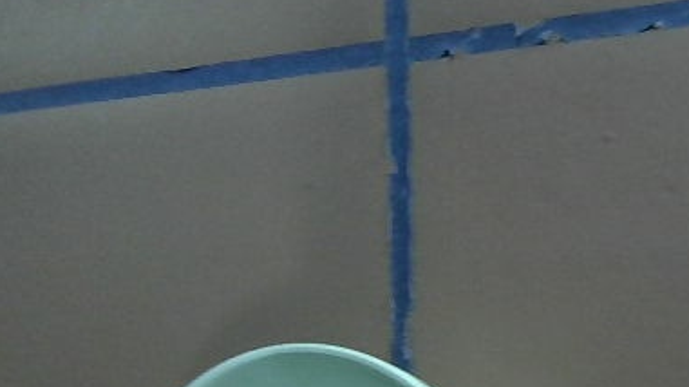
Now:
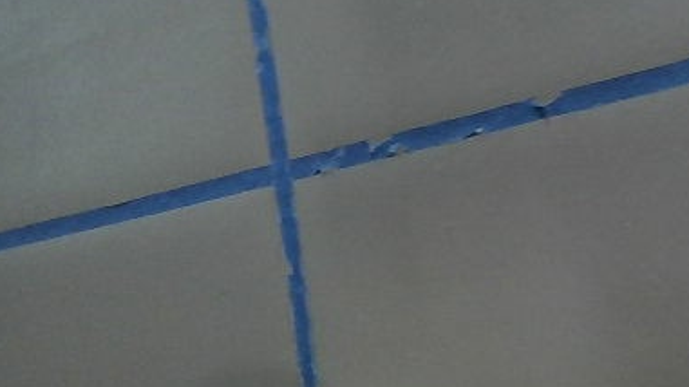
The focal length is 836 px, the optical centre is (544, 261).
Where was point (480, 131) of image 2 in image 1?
[659, 25]
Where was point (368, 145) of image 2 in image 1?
[513, 29]
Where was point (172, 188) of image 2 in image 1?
[256, 58]
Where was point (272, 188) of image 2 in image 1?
[383, 69]
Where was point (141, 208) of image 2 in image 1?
[213, 78]
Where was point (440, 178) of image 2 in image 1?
[601, 76]
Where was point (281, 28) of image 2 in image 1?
out of view
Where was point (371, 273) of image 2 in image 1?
[499, 183]
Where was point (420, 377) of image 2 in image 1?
[546, 313]
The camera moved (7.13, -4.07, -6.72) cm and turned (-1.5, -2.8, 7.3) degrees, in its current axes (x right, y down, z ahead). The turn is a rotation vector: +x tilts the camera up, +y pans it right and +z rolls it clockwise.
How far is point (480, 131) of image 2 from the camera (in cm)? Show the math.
In image 1: (659, 25)
Lens distortion: small
Corrected for the turn = (659, 25) rotated by (1.5, 2.8, -7.3) degrees = (669, -16)
Disparity in x = 669 - 480 = 189 px
Pixels from centre = 669 - 544 = 125 px
Depth = (focal length · move right - pixels from centre · move ahead) / disparity = (836 · 7.13 - 125 · (-6.72)) / 189 = (5960.68 - (-840)) / 189 = 6800.68 / 189 = 36.0 cm
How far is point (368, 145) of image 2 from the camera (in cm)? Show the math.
In image 1: (513, 29)
Lens distortion: small
Corrected for the turn = (513, 29) rotated by (1.5, 2.8, -7.3) degrees = (523, 9)
Disparity in x = 523 - 368 = 155 px
Pixels from centre = 523 - 544 = -21 px
Depth = (focal length · move right - pixels from centre · move ahead) / disparity = (836 · 7.13 - (-21) · (-6.72)) / 155 = (5960.68 - 141.12) / 155 = 5819.56 / 155 = 37.5 cm
